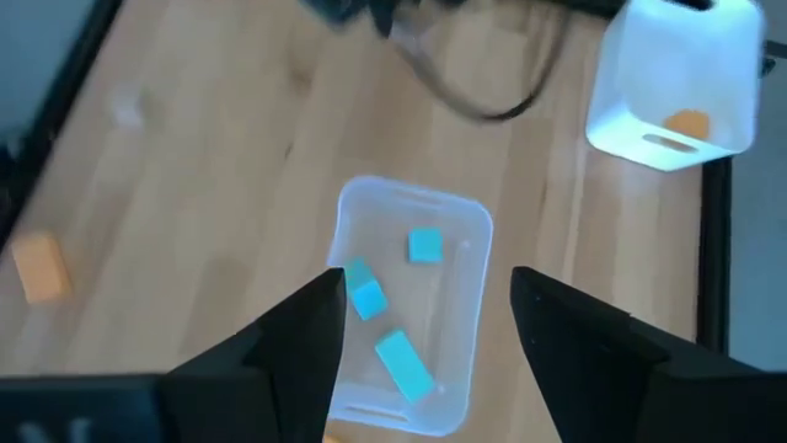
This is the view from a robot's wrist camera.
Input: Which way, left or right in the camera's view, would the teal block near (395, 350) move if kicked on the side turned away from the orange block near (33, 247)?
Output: left
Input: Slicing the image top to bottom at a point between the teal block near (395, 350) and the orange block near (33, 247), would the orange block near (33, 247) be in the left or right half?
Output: left
